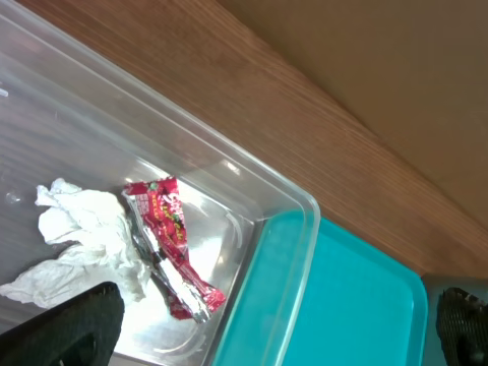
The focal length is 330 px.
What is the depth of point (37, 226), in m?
0.262
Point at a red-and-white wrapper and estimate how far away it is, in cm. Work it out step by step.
Location: (195, 299)
Opposite edges: (146, 182), (204, 321)
Span in the image = √((204 - 146)² + (321 - 182)²) = 151 px
Actual span ≈ 13.3 cm
Depth = focal length · actual span / span in the image = 330 · 13.3 / 151 = 29.1 cm
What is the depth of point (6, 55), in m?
0.259
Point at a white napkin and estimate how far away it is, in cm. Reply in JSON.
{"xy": [82, 219], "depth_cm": 26.9}
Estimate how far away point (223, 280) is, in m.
0.337
